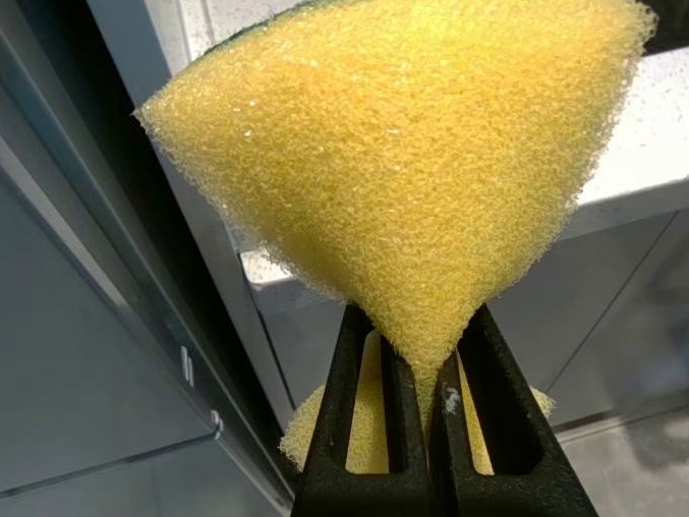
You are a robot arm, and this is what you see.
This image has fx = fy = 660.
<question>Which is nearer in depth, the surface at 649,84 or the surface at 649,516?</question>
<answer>surface at 649,84</answer>
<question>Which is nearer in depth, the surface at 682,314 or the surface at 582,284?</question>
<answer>surface at 582,284</answer>
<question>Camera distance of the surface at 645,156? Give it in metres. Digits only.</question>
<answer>0.413</answer>
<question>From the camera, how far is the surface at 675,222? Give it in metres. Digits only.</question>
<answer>0.467</answer>
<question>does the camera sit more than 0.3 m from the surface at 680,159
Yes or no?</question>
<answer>yes</answer>
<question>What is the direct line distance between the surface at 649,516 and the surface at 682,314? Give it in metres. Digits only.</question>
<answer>0.591</answer>
